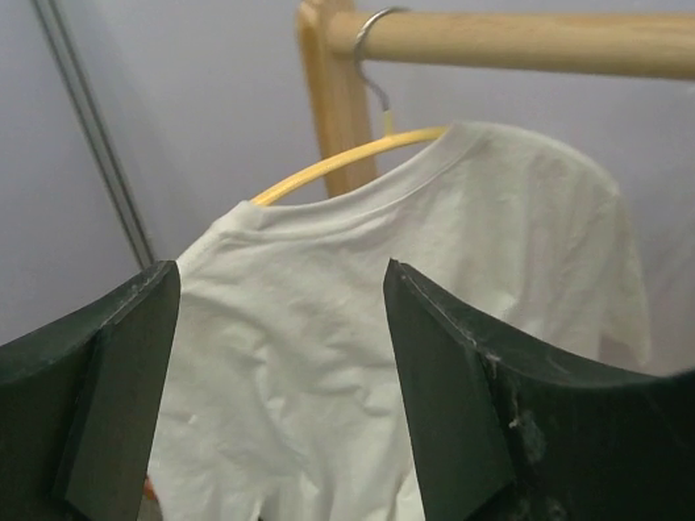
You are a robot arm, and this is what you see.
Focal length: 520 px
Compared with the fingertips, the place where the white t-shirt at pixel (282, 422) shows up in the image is lower.
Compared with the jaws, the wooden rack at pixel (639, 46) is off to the right.
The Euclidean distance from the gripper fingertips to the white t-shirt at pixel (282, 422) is 11.4in.
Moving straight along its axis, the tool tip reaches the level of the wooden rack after 4.5in.
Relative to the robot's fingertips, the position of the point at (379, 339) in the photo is lower.
